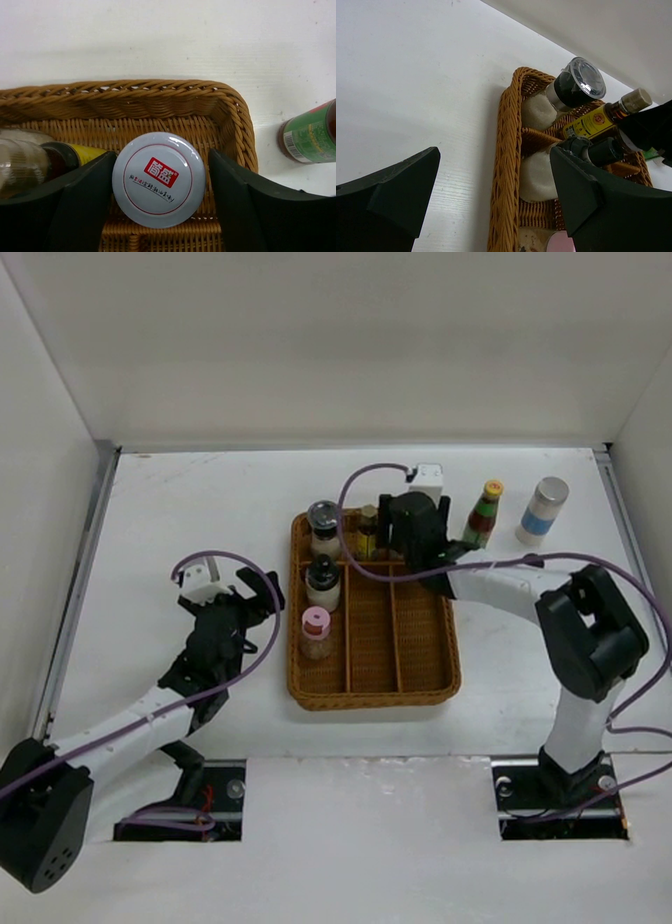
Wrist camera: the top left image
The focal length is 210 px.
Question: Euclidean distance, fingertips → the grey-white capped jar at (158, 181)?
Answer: About 2.2 cm.

